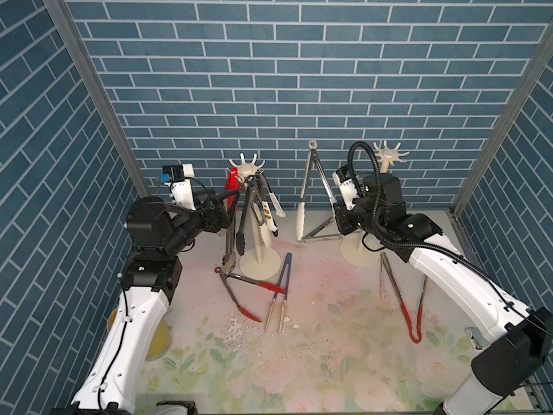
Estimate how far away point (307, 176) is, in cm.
76.7
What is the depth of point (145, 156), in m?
1.087
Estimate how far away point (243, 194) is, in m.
0.771
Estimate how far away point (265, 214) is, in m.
0.821
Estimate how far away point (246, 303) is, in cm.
98.4
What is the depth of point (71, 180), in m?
0.804
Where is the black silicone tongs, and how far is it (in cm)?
(255, 186), 75.8 cm
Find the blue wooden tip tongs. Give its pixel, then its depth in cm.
(288, 255), 108.4 cm
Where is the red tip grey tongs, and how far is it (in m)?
(272, 287), 1.004 m
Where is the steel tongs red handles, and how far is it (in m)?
(417, 339), 0.905 m
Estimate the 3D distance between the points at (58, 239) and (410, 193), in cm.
112.5
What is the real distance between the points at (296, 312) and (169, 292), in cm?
48.9
